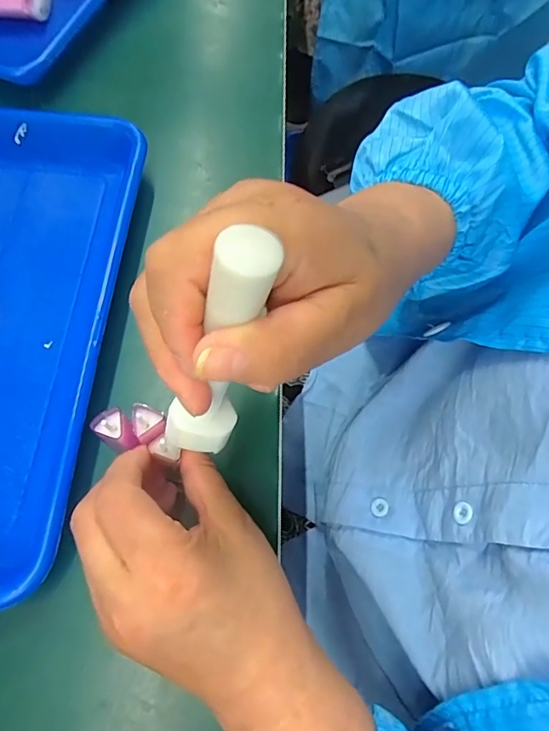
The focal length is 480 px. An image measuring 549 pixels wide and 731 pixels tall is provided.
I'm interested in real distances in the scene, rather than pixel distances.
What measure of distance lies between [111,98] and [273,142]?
148 millimetres

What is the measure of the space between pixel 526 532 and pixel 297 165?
1.924 ft

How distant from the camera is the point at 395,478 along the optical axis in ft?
1.135

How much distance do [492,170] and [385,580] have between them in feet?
0.815

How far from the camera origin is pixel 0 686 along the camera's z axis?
24.4 centimetres

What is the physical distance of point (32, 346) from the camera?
310 mm

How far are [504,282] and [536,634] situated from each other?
18.7 cm

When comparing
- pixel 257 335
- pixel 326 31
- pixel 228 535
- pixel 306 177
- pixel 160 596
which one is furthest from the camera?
pixel 326 31

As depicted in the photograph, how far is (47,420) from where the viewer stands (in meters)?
0.288

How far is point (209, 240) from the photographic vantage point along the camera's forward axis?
0.477 feet

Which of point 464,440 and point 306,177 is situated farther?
point 306,177

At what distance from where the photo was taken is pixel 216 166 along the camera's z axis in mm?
375

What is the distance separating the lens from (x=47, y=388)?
0.298 meters

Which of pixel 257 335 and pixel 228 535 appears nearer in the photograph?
pixel 257 335

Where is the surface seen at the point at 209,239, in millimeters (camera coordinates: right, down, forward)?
(-20, -38, 145)

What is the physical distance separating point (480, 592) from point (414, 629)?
0.202 feet

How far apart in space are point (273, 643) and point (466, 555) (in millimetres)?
133

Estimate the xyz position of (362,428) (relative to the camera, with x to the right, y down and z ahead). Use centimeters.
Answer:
(6.7, 4.9, 37.9)

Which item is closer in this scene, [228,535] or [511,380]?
[228,535]

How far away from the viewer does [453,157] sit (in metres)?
0.249

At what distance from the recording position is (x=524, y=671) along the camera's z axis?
0.703ft

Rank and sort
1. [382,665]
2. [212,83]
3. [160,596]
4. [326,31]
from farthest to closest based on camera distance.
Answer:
1. [326,31]
2. [212,83]
3. [382,665]
4. [160,596]

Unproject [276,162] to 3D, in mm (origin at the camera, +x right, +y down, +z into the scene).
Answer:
(0, -158, 379)
